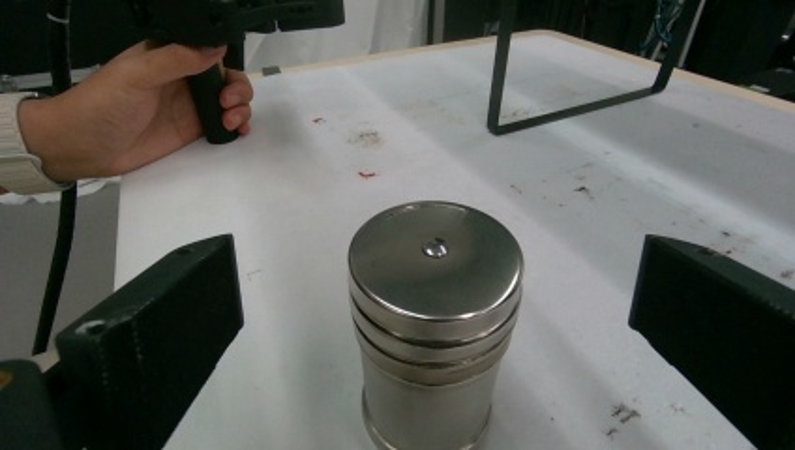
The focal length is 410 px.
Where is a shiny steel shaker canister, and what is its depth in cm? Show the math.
Pixel: (434, 255)
Edge pixels: (355, 326), (512, 326)
Size in the image = 512 − 355 = 157 px
Real size ≈ 3.6 cm
Depth = focal length × real size / size in the image = 410 × 3.6 / 157 = 9.4 cm
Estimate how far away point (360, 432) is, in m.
0.140
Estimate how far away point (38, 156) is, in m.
0.239
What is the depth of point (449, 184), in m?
0.260
